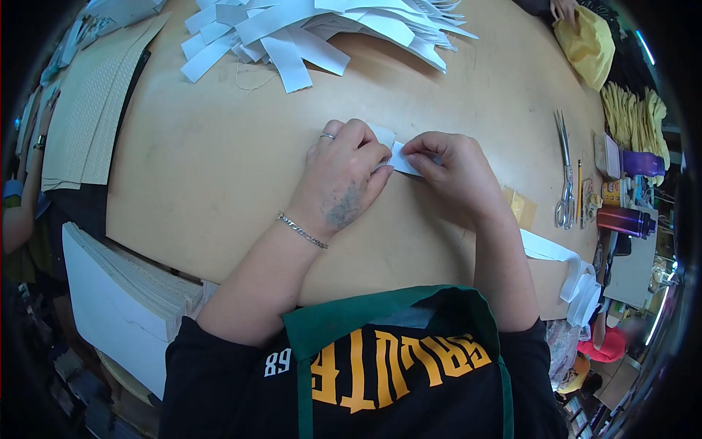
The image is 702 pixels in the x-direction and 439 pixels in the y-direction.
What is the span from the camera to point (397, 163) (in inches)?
9.56

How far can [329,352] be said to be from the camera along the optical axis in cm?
16.9

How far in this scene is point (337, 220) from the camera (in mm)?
196

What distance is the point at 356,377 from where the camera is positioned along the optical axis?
15.5cm

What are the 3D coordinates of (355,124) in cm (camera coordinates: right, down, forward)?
(0.6, -9.1, 19.1)

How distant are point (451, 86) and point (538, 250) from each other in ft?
1.042

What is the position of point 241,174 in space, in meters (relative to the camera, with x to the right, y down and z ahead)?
(-0.118, -0.054, 0.223)

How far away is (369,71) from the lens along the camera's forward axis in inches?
8.70

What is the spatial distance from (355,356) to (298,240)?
0.380 ft

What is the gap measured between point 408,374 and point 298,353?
0.103 metres

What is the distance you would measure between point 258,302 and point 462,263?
257 mm

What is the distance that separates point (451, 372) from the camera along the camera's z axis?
0.496ft

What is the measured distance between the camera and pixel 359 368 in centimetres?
16.4

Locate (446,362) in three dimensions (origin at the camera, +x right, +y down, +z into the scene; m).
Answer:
(0.089, 0.125, 0.162)

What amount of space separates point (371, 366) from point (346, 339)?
34mm

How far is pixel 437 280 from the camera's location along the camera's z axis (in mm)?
272

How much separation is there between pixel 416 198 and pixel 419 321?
0.533 ft

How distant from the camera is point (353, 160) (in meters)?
0.181
